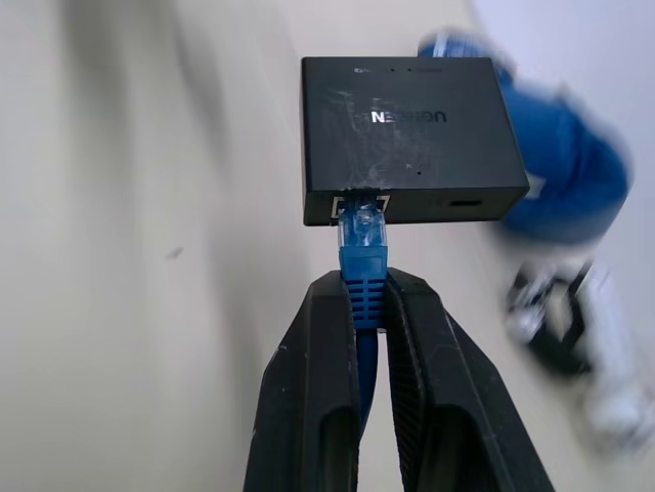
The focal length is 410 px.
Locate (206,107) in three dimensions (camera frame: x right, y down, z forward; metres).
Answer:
(-0.072, -0.086, 0.251)

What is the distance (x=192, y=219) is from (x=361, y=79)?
13.9cm

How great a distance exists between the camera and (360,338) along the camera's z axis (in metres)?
0.09

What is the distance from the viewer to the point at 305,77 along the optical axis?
10.3cm

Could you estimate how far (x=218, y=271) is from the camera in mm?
211

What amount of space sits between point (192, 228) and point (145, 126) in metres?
0.06

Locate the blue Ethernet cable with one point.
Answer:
[364,269]

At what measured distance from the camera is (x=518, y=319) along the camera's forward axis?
33.5 centimetres

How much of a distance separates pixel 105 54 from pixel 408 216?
20.7 cm

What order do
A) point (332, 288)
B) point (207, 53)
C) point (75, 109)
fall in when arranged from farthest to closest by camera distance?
point (207, 53)
point (75, 109)
point (332, 288)

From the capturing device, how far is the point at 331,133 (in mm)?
96

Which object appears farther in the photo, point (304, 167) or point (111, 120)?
point (111, 120)

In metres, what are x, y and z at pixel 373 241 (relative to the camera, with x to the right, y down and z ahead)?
(0.012, -0.001, 0.092)

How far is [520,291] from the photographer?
0.35 metres

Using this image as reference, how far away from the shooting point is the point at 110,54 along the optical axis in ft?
0.72

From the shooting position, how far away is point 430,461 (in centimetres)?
6.2

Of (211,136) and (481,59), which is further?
(211,136)
